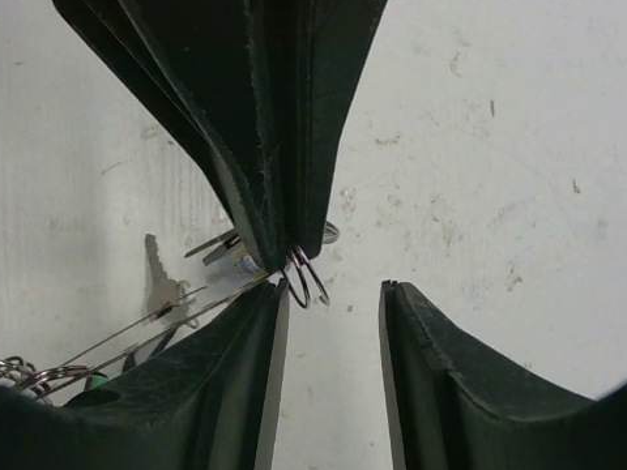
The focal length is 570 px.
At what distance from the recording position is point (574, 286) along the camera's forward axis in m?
0.41

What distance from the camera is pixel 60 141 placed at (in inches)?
11.89

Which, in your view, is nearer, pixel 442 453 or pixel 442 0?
pixel 442 453

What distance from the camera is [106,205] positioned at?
306 millimetres

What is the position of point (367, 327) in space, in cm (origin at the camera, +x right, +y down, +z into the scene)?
(3.4, 5.7, 35.0)

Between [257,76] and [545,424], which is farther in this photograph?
[257,76]

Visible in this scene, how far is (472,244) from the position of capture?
1.262 ft

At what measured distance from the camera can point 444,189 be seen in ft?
1.26

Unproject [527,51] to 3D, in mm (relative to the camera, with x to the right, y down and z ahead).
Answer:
(165, -142, 427)

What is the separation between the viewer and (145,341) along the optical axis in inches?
11.95

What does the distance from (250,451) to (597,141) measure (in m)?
0.43

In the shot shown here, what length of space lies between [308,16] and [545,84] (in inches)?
15.71

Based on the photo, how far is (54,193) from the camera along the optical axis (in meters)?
0.30

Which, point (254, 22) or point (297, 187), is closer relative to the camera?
point (254, 22)

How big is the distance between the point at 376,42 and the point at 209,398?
345mm

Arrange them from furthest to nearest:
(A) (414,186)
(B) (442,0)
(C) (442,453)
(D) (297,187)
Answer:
(B) (442,0), (A) (414,186), (D) (297,187), (C) (442,453)

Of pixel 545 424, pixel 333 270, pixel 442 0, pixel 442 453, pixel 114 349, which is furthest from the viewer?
pixel 442 0

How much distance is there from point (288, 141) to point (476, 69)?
0.34 meters

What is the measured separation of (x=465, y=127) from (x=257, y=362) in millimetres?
327

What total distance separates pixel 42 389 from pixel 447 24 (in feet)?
1.13

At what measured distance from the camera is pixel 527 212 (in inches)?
15.99

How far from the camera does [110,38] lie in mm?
117

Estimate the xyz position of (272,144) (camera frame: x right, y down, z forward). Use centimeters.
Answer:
(-0.7, -1.7, 10.4)
